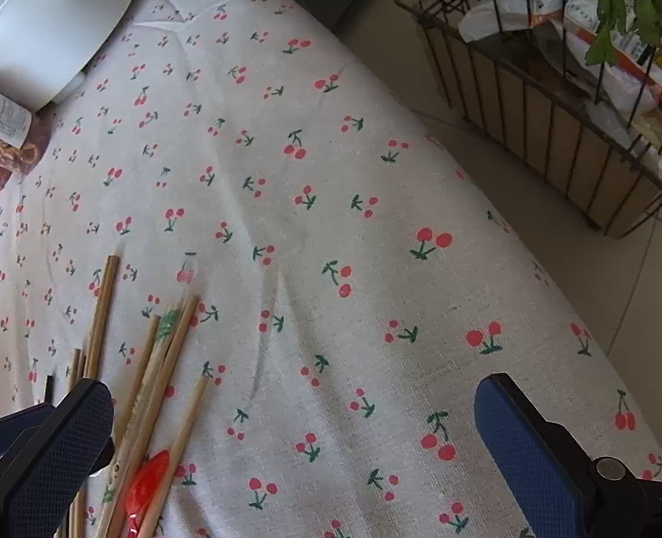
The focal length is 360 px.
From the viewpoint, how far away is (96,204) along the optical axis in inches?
10.31

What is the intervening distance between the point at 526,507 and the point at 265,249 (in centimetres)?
15.8

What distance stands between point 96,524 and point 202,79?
0.293m

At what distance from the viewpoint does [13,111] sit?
27.4 cm

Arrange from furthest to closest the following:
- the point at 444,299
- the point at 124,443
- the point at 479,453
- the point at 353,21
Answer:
the point at 353,21 > the point at 124,443 > the point at 444,299 > the point at 479,453

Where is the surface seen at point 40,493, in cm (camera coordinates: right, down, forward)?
(-5.8, 4.7, 6.4)

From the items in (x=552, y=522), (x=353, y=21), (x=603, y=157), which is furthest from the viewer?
(x=353, y=21)

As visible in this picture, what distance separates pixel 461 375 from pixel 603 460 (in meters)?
0.082

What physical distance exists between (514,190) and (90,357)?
471 millimetres

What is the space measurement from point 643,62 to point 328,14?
51.5 centimetres

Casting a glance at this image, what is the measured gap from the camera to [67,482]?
75 mm

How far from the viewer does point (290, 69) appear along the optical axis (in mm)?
232

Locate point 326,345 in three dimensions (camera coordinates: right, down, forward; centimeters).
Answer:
(-0.2, 3.2, 17.9)

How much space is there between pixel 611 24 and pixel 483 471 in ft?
0.584

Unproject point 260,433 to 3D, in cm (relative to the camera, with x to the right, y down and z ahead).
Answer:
(-3.0, 7.3, 17.7)

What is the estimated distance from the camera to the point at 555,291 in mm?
159

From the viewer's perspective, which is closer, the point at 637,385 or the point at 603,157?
the point at 603,157

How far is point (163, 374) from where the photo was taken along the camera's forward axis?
0.658 feet

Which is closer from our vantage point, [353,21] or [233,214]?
[233,214]

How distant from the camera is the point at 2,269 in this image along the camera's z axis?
28.8 cm

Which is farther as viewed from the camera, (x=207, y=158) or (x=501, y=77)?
(x=501, y=77)

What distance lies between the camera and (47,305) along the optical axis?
0.255 meters

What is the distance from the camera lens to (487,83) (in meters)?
0.354
